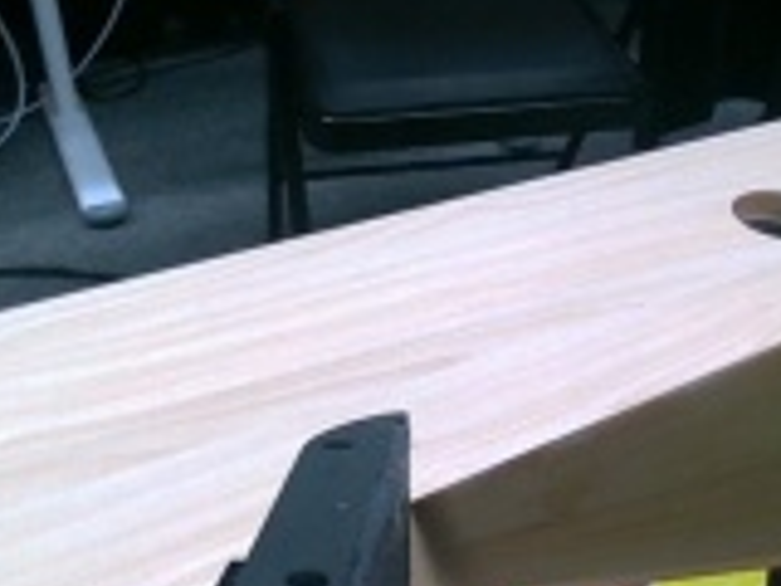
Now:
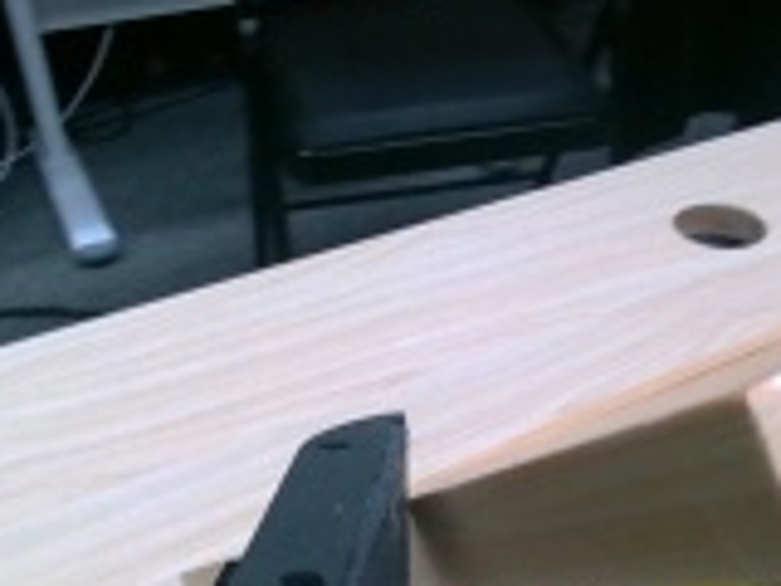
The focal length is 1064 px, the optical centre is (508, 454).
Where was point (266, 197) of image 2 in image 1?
[284, 164]
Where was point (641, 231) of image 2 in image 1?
[696, 217]
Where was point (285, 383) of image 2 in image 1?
[317, 363]
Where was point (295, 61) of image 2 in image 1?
[318, 24]
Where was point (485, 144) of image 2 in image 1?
[513, 119]
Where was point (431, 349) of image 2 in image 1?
[475, 332]
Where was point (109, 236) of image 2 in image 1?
[119, 197]
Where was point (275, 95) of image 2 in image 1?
[298, 58]
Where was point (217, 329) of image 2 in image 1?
[243, 301]
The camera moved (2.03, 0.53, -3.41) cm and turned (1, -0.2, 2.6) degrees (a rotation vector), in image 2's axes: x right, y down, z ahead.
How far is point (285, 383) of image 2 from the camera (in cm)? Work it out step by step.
Match in image 1: (317, 363)
Lens distortion: small
Corrected for the turn = (317, 363) rotated by (-1, 0.2, -2.6) degrees = (318, 390)
Parallax in x = 318 − 285 = 33 px
Pixels from centre = 318 − 508 = -190 px
Depth = (focal length × move right − pixels from centre × move ahead) / parallax = (1064 × 2.03 − (-190) × (-3.41)) / 33 = (2159.92 − 647.9) / 33 = 1512.02 / 33 = 45.8 cm
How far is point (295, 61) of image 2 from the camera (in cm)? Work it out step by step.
Match in image 1: (318, 24)
Lens distortion: small
Corrected for the turn = (318, 24) rotated by (-1, 0.2, -2.6) degrees = (304, 55)
Parallax in x = 304 − 295 = 9 px, too small to triangulate
Depth ≈ 129.7 cm
